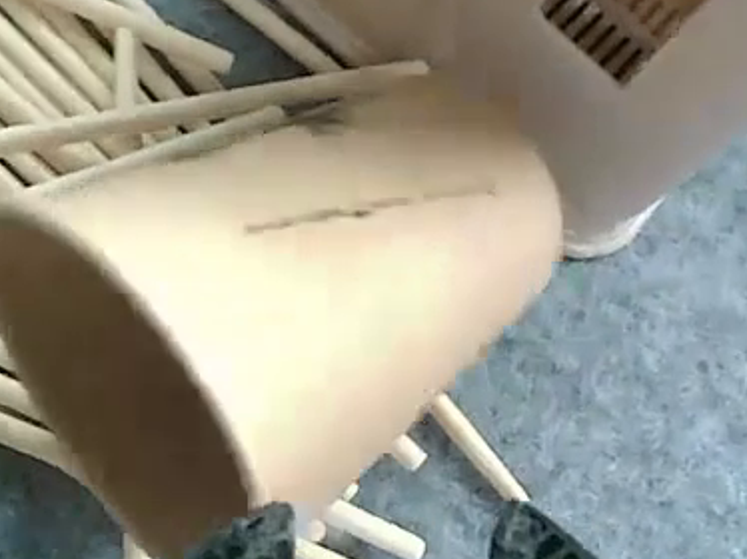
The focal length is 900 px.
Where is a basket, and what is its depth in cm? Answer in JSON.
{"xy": [650, 28], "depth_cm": 16.3}
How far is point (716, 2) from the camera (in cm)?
14.6
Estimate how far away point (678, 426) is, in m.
0.223
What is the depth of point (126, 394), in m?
0.178
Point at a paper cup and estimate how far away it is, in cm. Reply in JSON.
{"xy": [228, 322], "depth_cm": 13.0}
